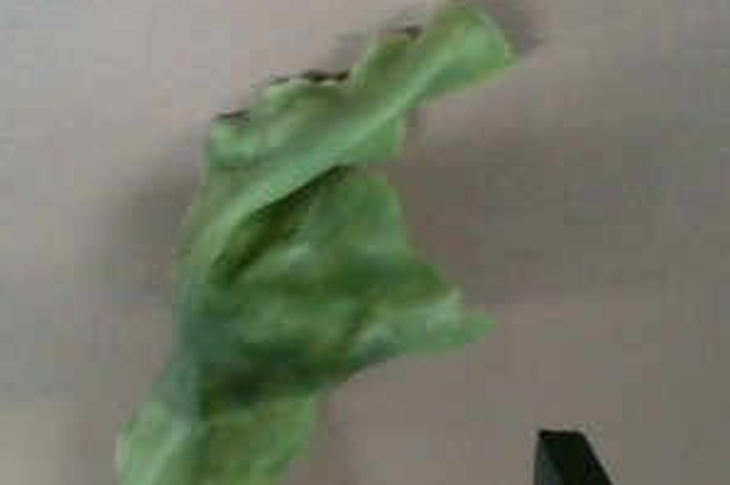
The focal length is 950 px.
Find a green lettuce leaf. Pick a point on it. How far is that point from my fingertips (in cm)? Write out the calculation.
Where the fingertips would meet: at (256, 477), depth ≈ 16.4 cm
Green lettuce leaf: at (300, 285), depth ≈ 18.4 cm
Forward = object depth - fingertip depth = 18.4 - 16.4 = 2.0 cm
Right of the fingertips ≈ 0.7 cm
Down from the fingertips ≈ -3.0 cm
Total distance = √(forward² + right² + down²) = √(2.0² + 0.7² + (-3.0)²) = 3.7 cm
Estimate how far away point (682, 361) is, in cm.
21.4
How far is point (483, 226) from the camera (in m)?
0.21
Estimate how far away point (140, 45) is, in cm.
19.8
